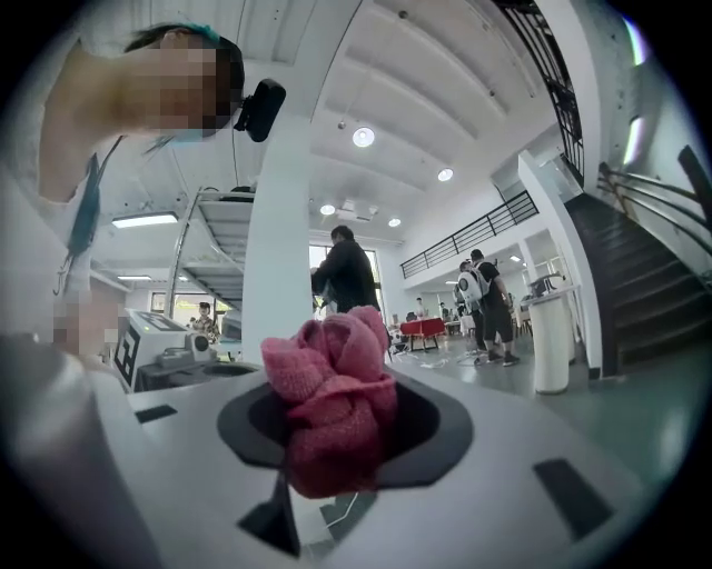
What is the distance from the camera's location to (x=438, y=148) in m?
4.345

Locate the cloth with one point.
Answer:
[332,413]

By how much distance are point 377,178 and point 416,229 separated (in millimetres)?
3039

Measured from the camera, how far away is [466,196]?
502.4 cm

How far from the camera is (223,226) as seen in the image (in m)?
1.009

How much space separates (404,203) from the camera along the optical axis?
677.6 centimetres

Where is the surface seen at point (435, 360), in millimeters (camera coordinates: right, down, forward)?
(1426, 1324, 2553)

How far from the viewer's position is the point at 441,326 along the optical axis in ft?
11.113

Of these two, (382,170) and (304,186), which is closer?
(304,186)

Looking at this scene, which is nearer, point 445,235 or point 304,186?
point 304,186

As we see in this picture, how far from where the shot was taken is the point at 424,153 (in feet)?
14.786

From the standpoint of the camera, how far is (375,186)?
575.6 cm

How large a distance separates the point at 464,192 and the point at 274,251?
23.193 ft

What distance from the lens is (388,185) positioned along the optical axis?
5.755 m

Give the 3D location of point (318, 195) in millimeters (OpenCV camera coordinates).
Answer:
(-1236, -3290, 5784)

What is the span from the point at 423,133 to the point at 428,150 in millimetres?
676

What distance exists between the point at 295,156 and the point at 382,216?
21.582ft

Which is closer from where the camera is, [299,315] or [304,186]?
[299,315]
